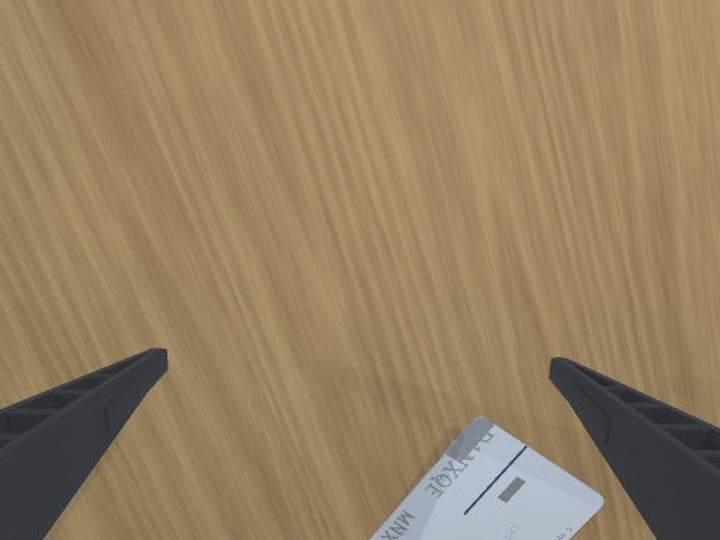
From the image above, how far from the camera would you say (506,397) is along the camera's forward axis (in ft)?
0.50

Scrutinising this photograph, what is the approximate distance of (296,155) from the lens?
0.443 ft

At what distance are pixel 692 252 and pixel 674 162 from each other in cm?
2.7

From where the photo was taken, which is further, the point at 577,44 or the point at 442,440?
the point at 442,440

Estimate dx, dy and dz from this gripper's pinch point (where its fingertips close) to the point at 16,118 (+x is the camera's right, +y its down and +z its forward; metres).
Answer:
(-0.094, -0.065, 0.012)

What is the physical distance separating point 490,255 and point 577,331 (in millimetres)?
36

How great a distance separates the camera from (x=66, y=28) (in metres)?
0.13

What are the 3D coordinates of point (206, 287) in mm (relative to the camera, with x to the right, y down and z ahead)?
(-46, 5, 145)

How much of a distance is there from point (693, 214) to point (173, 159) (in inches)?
5.77

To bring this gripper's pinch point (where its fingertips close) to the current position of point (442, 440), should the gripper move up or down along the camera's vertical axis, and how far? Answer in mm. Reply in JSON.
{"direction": "down", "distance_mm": 32}

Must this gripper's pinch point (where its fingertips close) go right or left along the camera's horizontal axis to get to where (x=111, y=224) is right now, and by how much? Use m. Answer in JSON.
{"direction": "left", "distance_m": 0.071}

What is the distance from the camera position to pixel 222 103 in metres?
0.13

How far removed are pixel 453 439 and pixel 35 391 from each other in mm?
134

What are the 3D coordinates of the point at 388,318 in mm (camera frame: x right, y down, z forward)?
(9, 15, 147)

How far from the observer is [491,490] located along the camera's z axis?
160 millimetres

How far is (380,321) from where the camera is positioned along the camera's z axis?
0.482ft

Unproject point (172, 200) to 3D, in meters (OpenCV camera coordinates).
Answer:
(-0.053, -0.020, 0.139)

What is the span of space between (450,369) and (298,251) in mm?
59

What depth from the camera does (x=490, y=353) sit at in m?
0.15

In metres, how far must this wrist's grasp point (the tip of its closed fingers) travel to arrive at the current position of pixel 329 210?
0.04

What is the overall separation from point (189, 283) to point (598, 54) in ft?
0.42

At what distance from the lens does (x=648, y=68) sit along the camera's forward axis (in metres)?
0.13

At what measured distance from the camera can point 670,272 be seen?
0.14m

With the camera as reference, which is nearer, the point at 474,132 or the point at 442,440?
the point at 474,132
